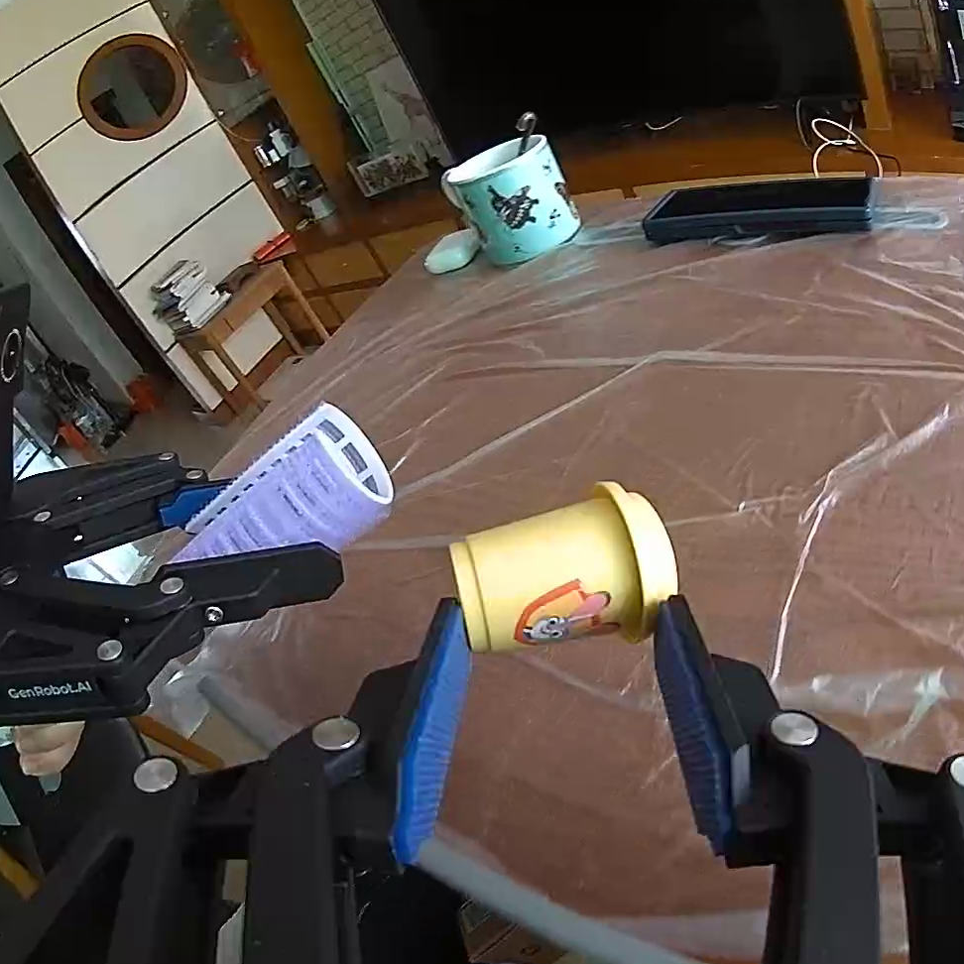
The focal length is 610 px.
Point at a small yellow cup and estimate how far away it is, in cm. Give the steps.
Pixel: (591, 567)
Edge pixels: (460, 597), (672, 550)
Span in the image = √((672 - 460)² + (597 - 550)²) = 217 px
True span ≈ 4.3 cm
Depth = focal length × true span / span in the image = 610 × 4.3 / 217 = 12.1 cm
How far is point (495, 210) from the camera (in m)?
0.421
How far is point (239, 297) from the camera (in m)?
2.181
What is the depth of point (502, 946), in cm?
29.8
